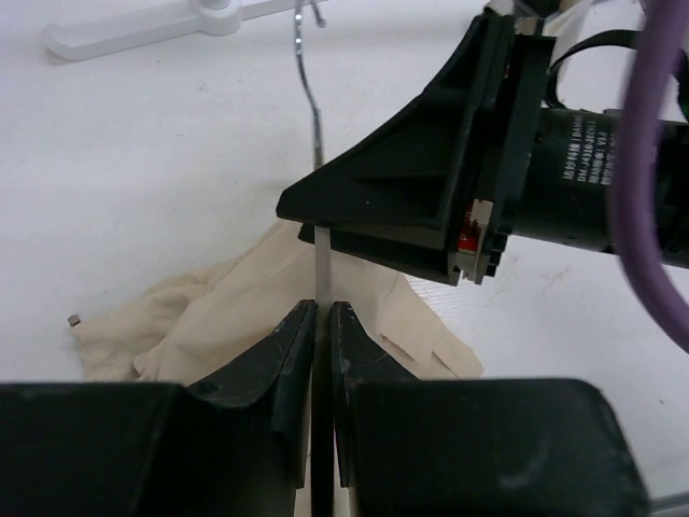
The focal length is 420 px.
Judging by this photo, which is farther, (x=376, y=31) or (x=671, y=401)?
(x=376, y=31)

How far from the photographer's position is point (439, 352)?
412 mm

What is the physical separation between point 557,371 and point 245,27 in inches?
20.79

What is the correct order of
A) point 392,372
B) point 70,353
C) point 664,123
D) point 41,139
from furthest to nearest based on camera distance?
1. point 41,139
2. point 70,353
3. point 664,123
4. point 392,372

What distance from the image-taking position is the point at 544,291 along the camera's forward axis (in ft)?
1.51

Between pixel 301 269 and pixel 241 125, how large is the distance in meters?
0.19

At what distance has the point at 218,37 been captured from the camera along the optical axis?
0.49m

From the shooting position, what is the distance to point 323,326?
0.13 meters

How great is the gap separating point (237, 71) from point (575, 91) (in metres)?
0.45

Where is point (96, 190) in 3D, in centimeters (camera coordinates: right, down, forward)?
(-24.5, -7.3, 40.7)

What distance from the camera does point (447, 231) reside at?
0.17m

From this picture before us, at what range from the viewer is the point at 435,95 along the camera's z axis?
0.17 metres

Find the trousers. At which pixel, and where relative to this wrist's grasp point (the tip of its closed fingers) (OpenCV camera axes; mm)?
(249, 312), offset (-75, 23, 196)

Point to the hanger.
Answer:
[321, 270]

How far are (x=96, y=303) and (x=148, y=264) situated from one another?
5.5cm

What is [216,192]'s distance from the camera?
428mm

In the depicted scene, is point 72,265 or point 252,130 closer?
point 72,265

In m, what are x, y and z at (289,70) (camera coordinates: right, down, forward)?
(-0.069, -0.230, 0.497)

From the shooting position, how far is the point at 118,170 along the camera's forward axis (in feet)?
1.37

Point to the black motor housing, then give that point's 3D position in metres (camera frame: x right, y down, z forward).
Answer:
[587, 183], at (0.093, -0.031, 0.162)
